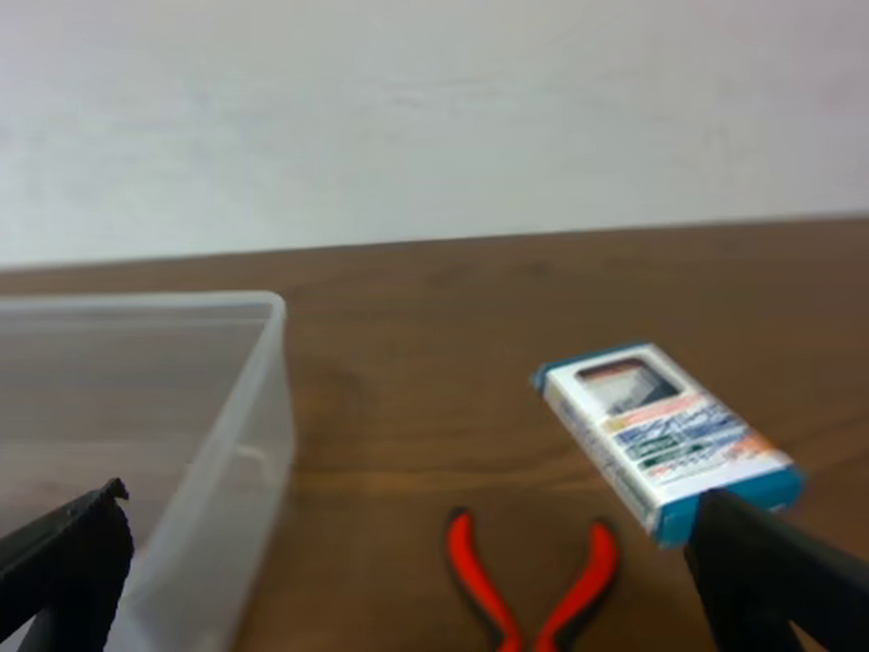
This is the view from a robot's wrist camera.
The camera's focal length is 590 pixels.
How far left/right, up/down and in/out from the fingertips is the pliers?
2.8 in right, 5.6 in down and 4.0 in forward
